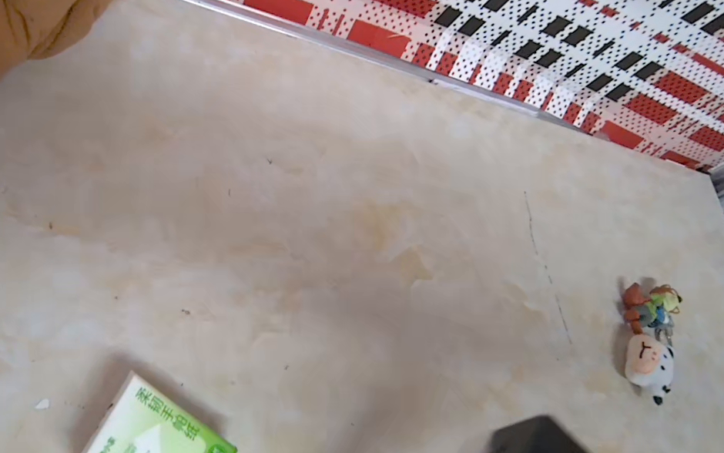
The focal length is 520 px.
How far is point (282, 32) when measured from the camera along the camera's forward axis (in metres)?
0.483

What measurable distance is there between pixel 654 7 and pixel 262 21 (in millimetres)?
395

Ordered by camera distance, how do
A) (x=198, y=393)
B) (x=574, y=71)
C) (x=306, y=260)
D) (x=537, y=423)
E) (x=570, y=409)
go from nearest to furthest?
1. (x=537, y=423)
2. (x=198, y=393)
3. (x=306, y=260)
4. (x=570, y=409)
5. (x=574, y=71)

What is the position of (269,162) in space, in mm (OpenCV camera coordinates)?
(-76, -47, 412)

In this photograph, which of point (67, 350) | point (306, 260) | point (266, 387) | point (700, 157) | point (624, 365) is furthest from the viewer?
point (700, 157)

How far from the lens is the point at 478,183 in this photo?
55.2cm

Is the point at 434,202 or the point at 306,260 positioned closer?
the point at 306,260

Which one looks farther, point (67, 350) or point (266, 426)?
point (266, 426)

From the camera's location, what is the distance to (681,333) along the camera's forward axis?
64.0 cm

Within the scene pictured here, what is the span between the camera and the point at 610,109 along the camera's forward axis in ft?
2.432

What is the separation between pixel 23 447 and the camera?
0.237m

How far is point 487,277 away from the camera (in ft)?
1.650

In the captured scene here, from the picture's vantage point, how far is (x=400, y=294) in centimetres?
43.6

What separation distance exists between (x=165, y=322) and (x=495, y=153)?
39.8 cm

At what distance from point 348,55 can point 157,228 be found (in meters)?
0.272

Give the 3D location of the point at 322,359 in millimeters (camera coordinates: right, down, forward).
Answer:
(-30, 89, 369)

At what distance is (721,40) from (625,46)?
9.3cm

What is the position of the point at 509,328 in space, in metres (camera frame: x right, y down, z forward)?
(0.120, 0.084, 0.493)

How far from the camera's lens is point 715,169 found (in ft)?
2.836

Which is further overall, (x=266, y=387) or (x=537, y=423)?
(x=266, y=387)

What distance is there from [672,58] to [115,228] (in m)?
0.634

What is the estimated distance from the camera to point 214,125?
395 mm

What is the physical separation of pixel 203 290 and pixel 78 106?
0.151 metres
